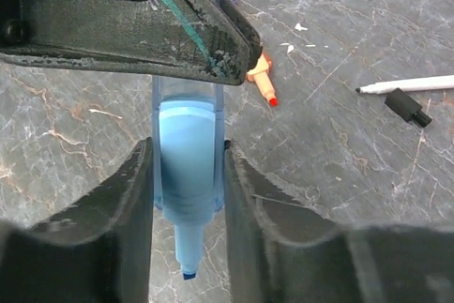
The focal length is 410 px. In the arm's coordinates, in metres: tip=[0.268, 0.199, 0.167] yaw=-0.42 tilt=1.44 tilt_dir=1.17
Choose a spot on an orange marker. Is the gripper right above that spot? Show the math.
Orange marker: at (262, 80)
Spot straight below the gripper: (190, 148)
Error right in the picture ≈ 0.035 m
Error up in the picture ≈ 0.127 m
Picture right, in the arm's axes = (cos(yaw), sin(yaw)) = (cos(-0.42), sin(-0.42)) = (0.913, -0.408)
Picture up, in the arm's axes = (-sin(yaw), cos(yaw)) = (0.408, 0.913)
Move = error right * picture right + error up * picture up = 0.035 * (0.913, -0.408) + 0.127 * (0.408, 0.913) = (0.084, 0.102) m
Target = tip + move = (0.268, 0.199) + (0.084, 0.102) = (0.352, 0.301) m
Length of the move = sqrt(0.084^2 + 0.102^2) = 0.132 m
Lined up (within 0.02 m)? 0.132 >= 0.02, so no
